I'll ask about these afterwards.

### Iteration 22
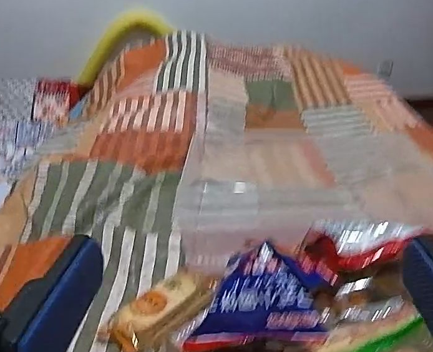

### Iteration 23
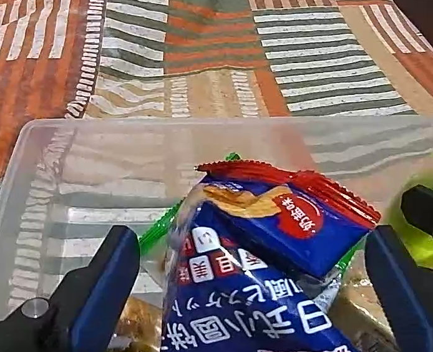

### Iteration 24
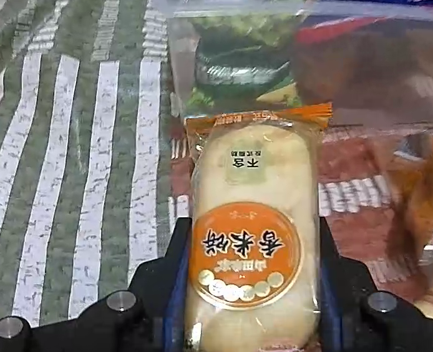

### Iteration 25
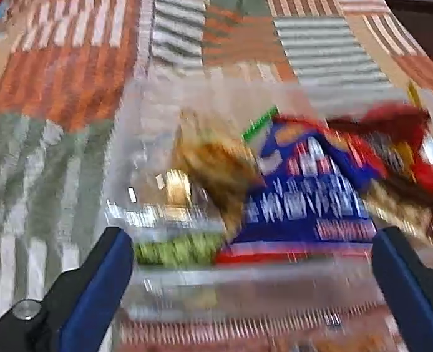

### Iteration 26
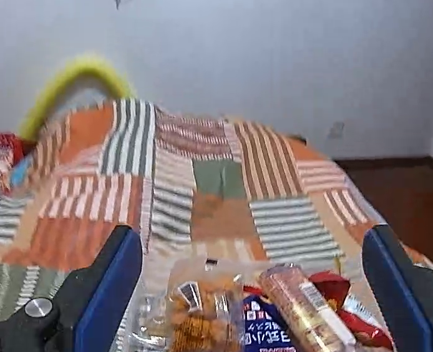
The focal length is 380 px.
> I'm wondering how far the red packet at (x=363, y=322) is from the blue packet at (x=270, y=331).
Approximately 3.7 inches.
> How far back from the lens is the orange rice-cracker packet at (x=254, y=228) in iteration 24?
4.0 inches.
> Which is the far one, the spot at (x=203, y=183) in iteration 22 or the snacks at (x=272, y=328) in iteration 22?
The spot at (x=203, y=183) in iteration 22 is further.
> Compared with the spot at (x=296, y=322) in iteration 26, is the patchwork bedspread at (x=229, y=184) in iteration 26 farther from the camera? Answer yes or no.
yes
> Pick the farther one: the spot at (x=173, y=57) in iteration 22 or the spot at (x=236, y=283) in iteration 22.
The spot at (x=173, y=57) in iteration 22 is the farther one.
